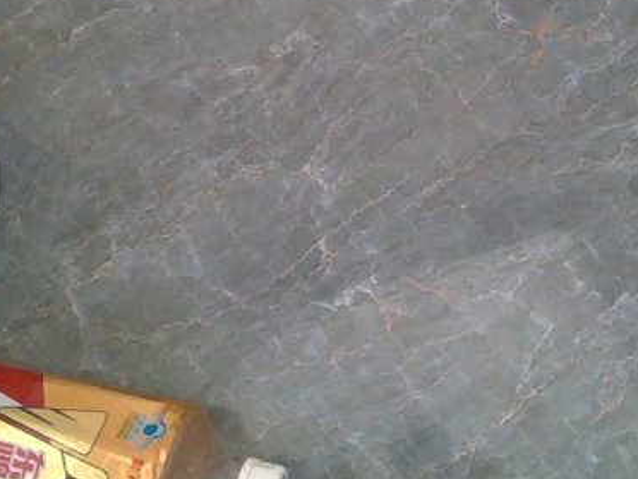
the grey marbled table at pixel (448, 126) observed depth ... 36.3 cm.
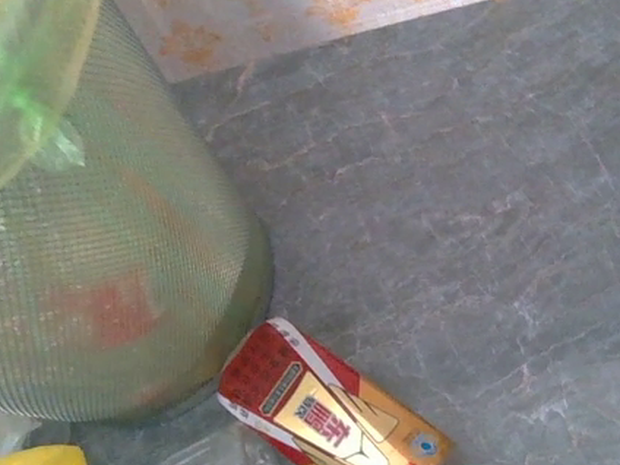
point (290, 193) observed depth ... 48.4 cm.
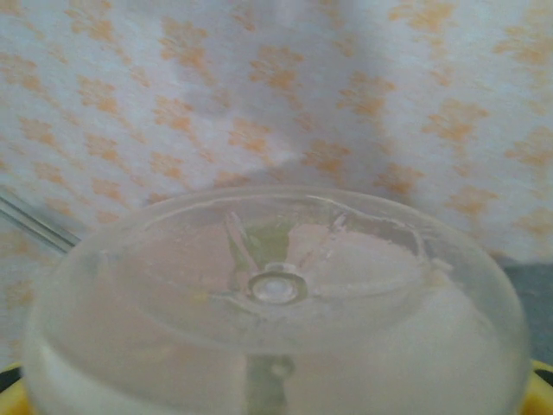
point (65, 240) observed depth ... 67.2 cm.
